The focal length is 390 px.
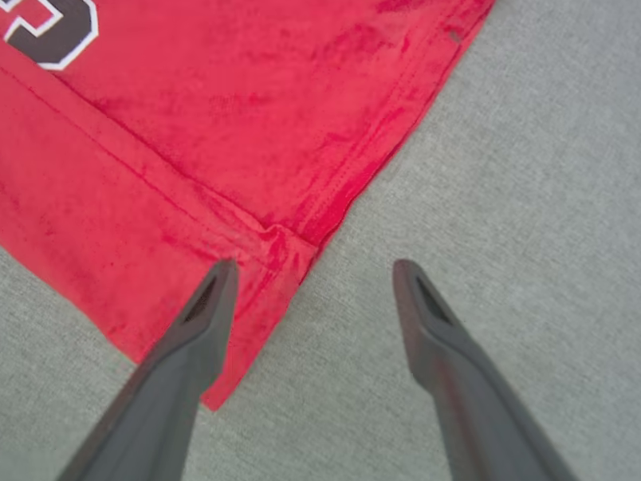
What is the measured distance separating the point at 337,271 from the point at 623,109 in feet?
0.602

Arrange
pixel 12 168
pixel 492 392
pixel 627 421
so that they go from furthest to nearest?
pixel 627 421 → pixel 12 168 → pixel 492 392

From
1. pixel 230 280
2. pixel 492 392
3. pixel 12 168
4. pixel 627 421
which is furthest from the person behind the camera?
pixel 627 421

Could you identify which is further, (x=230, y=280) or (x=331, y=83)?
(x=331, y=83)

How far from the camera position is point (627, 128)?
21.5cm

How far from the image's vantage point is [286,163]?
0.601ft

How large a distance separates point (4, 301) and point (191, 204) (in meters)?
0.098

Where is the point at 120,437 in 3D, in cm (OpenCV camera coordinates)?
(-3.2, 3.2, 6.1)

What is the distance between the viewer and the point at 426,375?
0.276 ft

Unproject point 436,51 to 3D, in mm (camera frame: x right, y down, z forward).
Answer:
(58, -95, 198)

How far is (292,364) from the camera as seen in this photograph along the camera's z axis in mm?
181

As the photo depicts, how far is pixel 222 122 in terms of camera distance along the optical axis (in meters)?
0.181

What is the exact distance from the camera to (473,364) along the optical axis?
0.074 m

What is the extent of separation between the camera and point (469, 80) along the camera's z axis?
0.202 metres

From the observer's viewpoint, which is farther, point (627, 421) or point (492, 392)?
point (627, 421)

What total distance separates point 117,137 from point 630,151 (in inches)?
10.36

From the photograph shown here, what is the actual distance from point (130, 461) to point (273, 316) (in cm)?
11.9

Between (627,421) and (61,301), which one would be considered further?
(627,421)

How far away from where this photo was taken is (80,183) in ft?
0.566

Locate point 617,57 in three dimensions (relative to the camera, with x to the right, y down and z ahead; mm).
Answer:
(167, -103, 221)

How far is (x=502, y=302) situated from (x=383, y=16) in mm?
154

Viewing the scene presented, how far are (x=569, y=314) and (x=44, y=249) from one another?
255mm

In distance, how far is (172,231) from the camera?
175 mm
